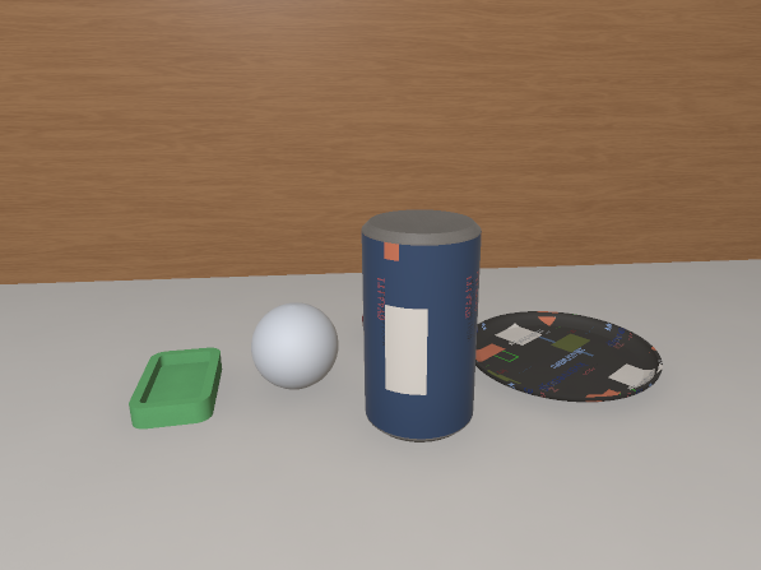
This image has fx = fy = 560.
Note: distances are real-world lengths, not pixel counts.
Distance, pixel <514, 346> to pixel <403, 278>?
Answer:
roughly 18 cm
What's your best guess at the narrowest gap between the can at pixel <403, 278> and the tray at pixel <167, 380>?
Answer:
roughly 9 cm
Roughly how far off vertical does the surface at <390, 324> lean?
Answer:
roughly 0 degrees
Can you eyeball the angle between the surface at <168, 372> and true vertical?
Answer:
roughly 90 degrees
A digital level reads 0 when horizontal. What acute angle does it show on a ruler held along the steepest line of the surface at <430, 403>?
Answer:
roughly 90 degrees
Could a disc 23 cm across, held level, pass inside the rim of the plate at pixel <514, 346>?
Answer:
no
